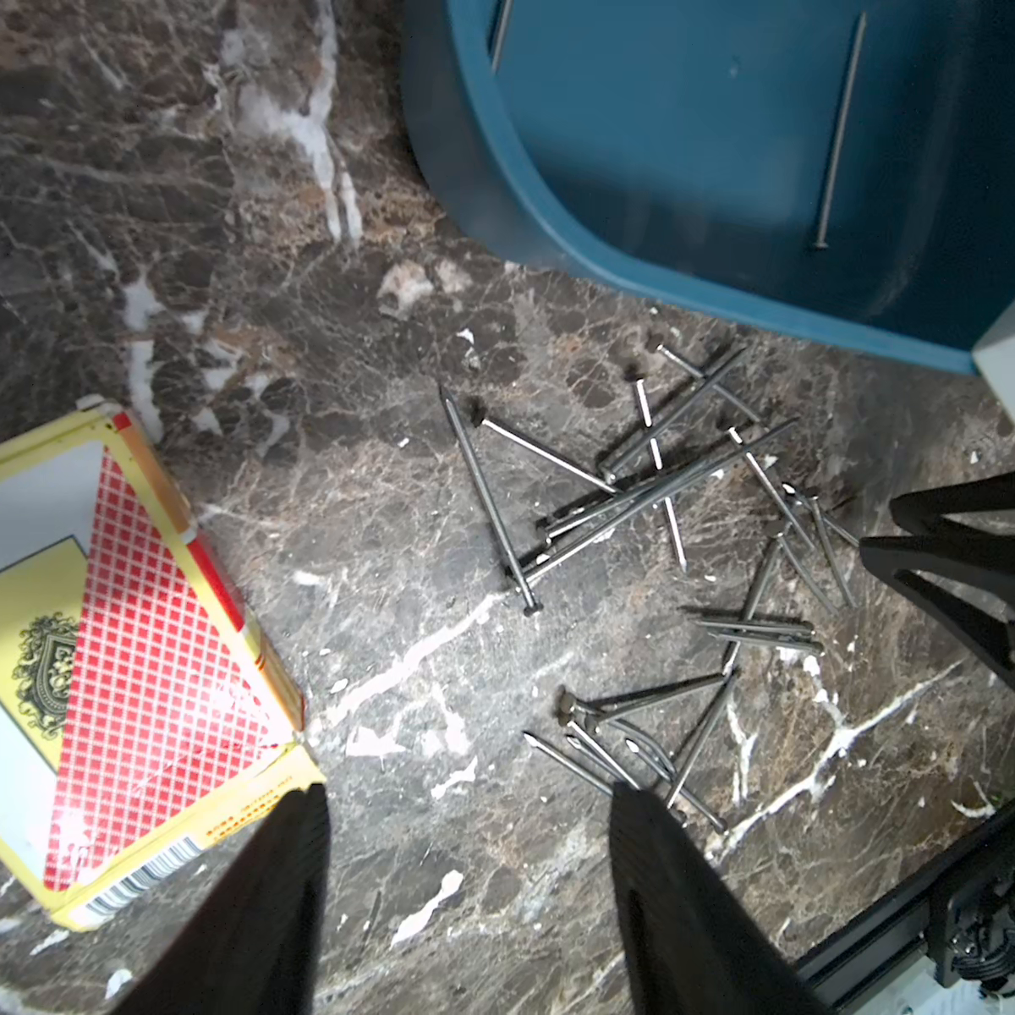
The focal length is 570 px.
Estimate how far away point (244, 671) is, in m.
0.142
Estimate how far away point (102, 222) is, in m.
0.131
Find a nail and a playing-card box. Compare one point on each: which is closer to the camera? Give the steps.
Nail: pixel (450, 407), depth ≈ 17.1 cm
Playing-card box: pixel (22, 607), depth ≈ 12.1 cm
Comparison: 12.1 < 17.1
Answer: playing-card box
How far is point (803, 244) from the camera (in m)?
0.215
